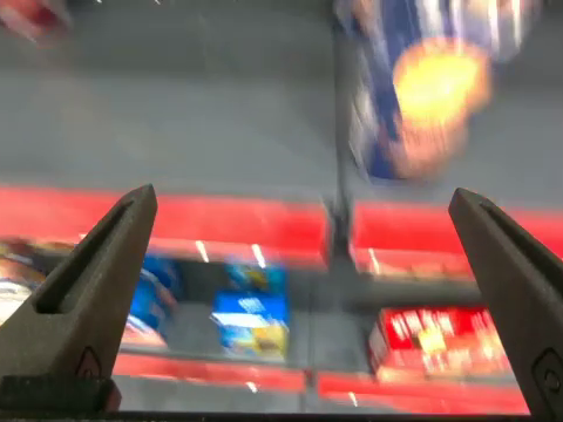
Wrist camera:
> Measure how far the surface at 92,355 and the surface at 29,324 are from each other. Answer in centimetres.
1.4 centimetres
> Measure how far the surface at 332,321 and the surface at 19,290 are from each other.
1. 55.9 centimetres
2. 204.3 centimetres
3. 106.9 centimetres
1.
> Measure how far the surface at 304,245 and the surface at 68,379 are from each other.
1. 15.4 centimetres
2. 25.0 centimetres
2.
> Is the surface at 29,324 in front of the surface at 304,245, as seen from the camera?
1. Yes
2. No
1.
> Which is nearer in depth, the surface at 332,321 or the surface at 92,355?
1. the surface at 332,321
2. the surface at 92,355
2.
> What's the distance to the surface at 68,379 from the camera position?
1. 9.5 centimetres
2. 6.2 centimetres
2.
> Could you check if the surface at 19,290 is closer to the camera than 100 centimetres?
1. Yes
2. No
1.
